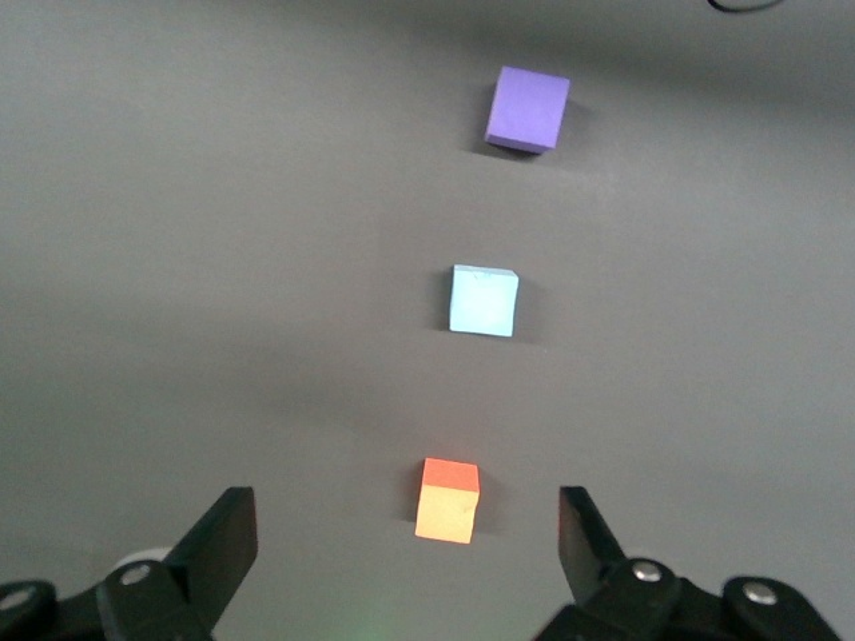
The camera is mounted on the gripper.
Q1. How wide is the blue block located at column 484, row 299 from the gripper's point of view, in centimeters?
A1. 6.2

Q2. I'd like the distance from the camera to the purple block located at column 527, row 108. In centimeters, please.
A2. 47.1

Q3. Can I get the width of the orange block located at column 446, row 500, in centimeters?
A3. 6.4

